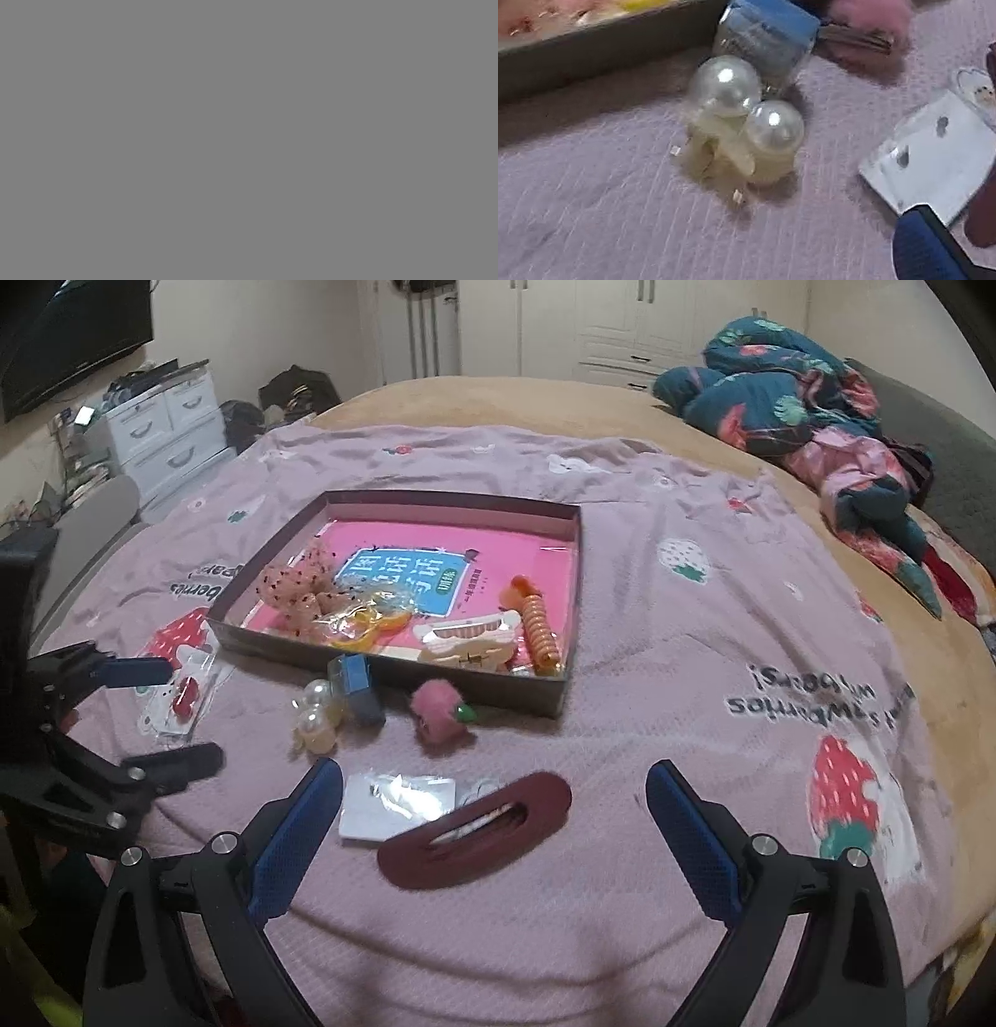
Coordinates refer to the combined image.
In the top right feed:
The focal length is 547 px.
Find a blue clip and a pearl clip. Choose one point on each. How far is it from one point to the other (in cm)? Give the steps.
Blue clip: pixel (772, 28), depth: about 18.3 cm
Pearl clip: pixel (746, 126), depth: about 17.4 cm
Offset across the image: about 3.4 cm
Depth offset = 18.3 - 17.4 = 0.9 cm
Total distance = sqrt(offset across the image^2 + depth offset^2) = sqrt(3.4^2 + 0.9^2) = 3.5 cm
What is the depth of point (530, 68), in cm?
18.6
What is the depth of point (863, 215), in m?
0.182
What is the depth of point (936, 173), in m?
0.185
